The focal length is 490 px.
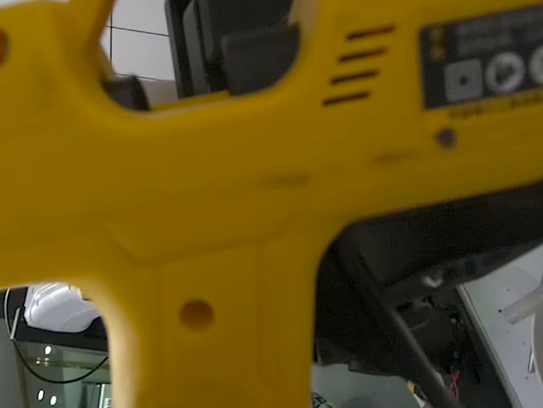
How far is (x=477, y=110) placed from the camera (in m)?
0.07

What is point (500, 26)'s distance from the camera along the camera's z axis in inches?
2.55

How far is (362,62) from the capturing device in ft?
0.21

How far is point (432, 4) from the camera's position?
0.06 meters

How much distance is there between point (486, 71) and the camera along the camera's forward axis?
0.07m

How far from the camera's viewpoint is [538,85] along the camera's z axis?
67 millimetres

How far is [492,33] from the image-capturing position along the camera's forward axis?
0.213 feet

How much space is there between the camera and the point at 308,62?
0.206 feet

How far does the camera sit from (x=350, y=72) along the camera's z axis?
63 mm
